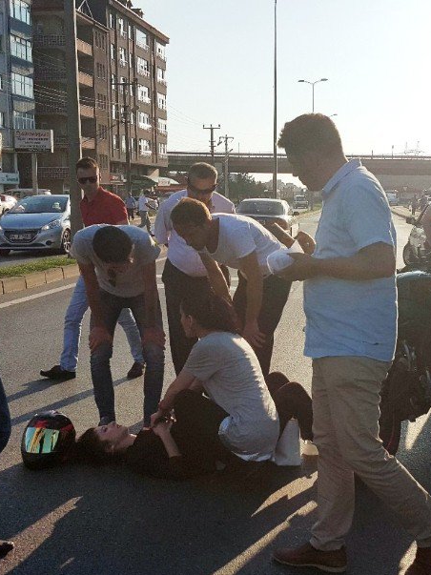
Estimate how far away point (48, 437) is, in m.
4.973
